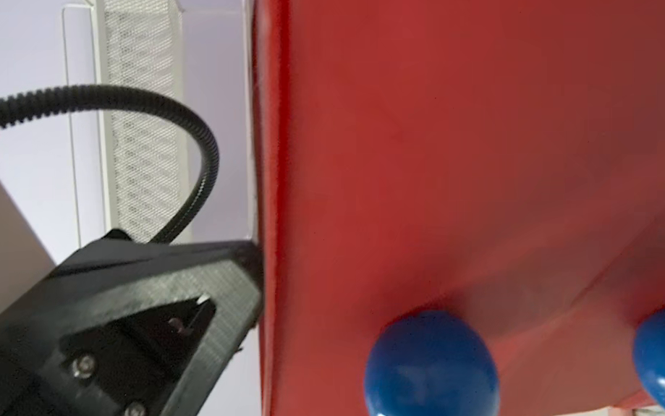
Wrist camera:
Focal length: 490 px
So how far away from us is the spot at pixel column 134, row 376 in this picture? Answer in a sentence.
In this image, the depth of the spot at pixel column 134, row 376 is roughly 16.6 cm.
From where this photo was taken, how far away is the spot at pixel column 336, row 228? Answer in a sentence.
From the viewpoint of this photo, the spot at pixel column 336, row 228 is 8.2 cm away.
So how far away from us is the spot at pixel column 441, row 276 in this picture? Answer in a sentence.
The spot at pixel column 441, row 276 sits 10.2 cm from the camera.
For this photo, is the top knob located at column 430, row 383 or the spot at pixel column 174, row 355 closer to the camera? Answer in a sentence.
Checking the top knob located at column 430, row 383 against the spot at pixel column 174, row 355, the one with less depth is the top knob located at column 430, row 383.
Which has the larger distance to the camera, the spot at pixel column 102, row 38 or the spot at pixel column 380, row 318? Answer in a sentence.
Ranking the spot at pixel column 102, row 38 and the spot at pixel column 380, row 318 by depth, the farther comes out as the spot at pixel column 102, row 38.
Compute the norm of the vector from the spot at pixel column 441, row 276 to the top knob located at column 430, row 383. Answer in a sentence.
In the real scene, the spot at pixel column 441, row 276 and the top knob located at column 430, row 383 are separated by 2.1 cm, point to point.
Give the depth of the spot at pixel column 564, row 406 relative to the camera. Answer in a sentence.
The range from the camera to the spot at pixel column 564, row 406 is 18.2 cm.
